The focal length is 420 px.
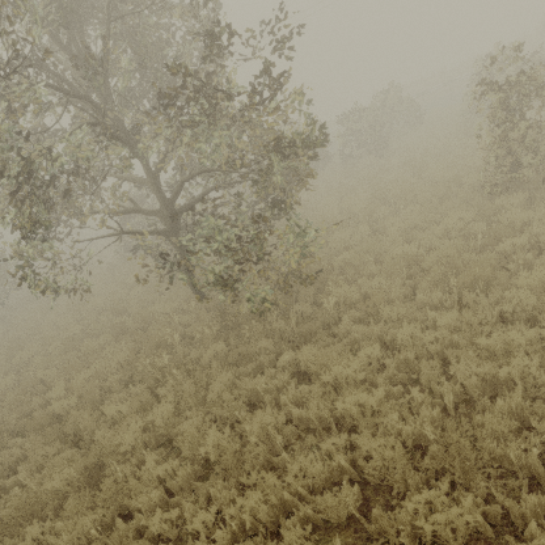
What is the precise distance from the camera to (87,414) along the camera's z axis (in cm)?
803

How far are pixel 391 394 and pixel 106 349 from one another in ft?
26.2

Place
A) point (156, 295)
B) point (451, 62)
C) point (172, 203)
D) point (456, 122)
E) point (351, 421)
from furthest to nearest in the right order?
1. point (451, 62)
2. point (456, 122)
3. point (156, 295)
4. point (172, 203)
5. point (351, 421)

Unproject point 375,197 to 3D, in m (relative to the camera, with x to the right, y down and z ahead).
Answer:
(3.38, -2.41, 14.48)

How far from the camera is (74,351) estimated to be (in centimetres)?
1189

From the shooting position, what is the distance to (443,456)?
424 cm

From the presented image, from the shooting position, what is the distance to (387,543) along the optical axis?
408 centimetres

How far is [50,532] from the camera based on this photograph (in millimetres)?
5546

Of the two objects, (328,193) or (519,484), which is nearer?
(519,484)

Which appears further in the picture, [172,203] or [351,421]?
[172,203]

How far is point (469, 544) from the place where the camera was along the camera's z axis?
12.5 ft

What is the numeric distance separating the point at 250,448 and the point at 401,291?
4.44 metres

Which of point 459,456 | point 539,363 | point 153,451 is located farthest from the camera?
point 153,451

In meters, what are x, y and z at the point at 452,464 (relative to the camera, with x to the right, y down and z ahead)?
(1.88, 2.03, 4.30)

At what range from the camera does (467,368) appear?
5404mm

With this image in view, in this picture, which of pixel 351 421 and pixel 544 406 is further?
pixel 351 421

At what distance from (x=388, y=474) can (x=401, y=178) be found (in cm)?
1277

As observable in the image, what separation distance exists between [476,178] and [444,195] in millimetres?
898

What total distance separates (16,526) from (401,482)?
576cm

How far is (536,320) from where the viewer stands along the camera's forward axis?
6481 mm

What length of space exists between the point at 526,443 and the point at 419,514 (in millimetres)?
1327

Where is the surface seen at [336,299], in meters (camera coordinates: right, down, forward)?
(1.23, 0.56, 8.27)

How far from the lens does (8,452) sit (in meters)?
7.85
